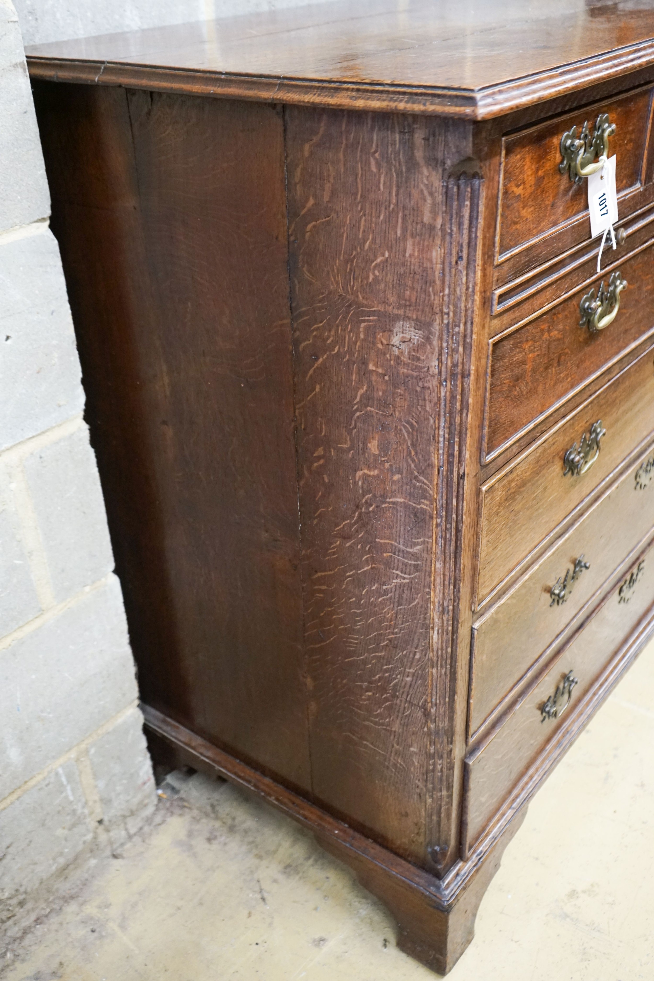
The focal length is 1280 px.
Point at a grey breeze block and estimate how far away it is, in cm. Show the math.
Position in the image: (70, 512)
Endpoints: (60, 440), (79, 589)
Size in the image = √((79 - 60)² + (589 - 440)²) = 150 px
True size ≈ 18.9 cm
Depth = focal length × true size / size in the image = 1280 × 18.9 / 150 = 161.3 cm
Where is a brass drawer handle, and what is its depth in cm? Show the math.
Position in the image: (585, 148)
Endpoints: (569, 175), (608, 117)
Size in the image = √((608 - 569)² + (175 - 117)²) = 70 px
True size ≈ 7.1 cm
Depth = focal length × true size / size in the image = 1280 × 7.1 / 70 = 129.8 cm
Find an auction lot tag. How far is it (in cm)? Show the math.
Position in the image: (603, 198)
Endpoints: (599, 234), (609, 157)
Size in the image = √((609 - 599)² + (234 - 157)²) = 78 px
True size ≈ 8.3 cm
Depth = focal length × true size / size in the image = 1280 × 8.3 / 78 = 136.2 cm
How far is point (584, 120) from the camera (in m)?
1.30
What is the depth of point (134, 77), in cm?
132.3
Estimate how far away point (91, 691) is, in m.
1.71
